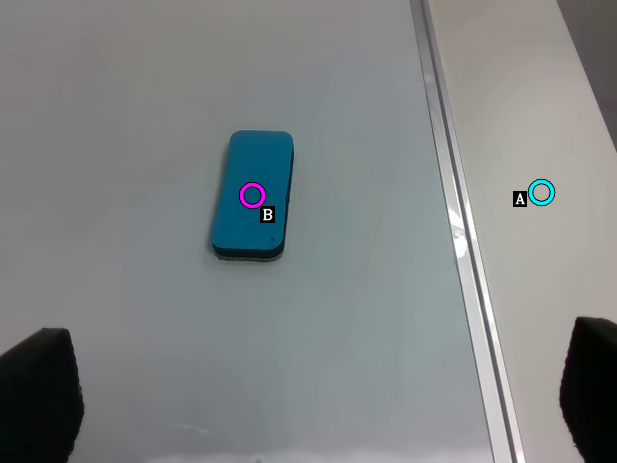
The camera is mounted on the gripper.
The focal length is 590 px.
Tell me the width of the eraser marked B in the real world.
5.2 cm

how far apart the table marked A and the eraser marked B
22.4 cm

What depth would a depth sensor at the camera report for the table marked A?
46.0 cm

